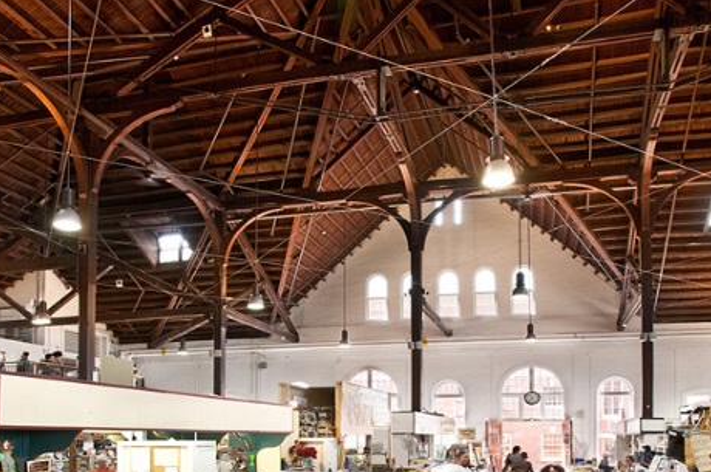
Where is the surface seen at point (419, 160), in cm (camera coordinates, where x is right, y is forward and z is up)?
(168, 2281, 198)

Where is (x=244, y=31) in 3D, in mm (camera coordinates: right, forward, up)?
(-1429, 11289, 2635)

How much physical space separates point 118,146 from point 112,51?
176 cm

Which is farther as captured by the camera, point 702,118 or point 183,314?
point 183,314

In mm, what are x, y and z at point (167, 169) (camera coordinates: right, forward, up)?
(-3341, 15453, 1180)

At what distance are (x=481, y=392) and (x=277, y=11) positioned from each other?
13969 millimetres

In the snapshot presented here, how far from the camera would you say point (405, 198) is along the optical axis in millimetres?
17127

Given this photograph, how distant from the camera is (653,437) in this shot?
15.0 metres

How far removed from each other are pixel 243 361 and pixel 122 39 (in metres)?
15.6

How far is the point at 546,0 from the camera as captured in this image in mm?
13027

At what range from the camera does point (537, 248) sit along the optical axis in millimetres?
23666

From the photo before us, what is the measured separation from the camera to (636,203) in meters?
15.7

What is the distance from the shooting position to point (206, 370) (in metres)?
26.7

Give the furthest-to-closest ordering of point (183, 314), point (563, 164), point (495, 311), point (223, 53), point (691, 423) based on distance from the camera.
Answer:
point (495, 311) > point (183, 314) > point (563, 164) > point (223, 53) > point (691, 423)

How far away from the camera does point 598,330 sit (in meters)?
23.0

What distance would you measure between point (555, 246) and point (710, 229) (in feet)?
16.7

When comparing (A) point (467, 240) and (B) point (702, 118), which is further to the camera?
(A) point (467, 240)

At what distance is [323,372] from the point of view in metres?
25.4

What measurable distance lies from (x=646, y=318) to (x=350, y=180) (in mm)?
7797

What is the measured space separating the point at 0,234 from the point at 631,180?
14199 millimetres

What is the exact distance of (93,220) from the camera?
41.6 ft

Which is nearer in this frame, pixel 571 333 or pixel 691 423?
pixel 691 423

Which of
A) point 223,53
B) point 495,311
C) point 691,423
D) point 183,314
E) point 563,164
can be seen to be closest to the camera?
point 691,423
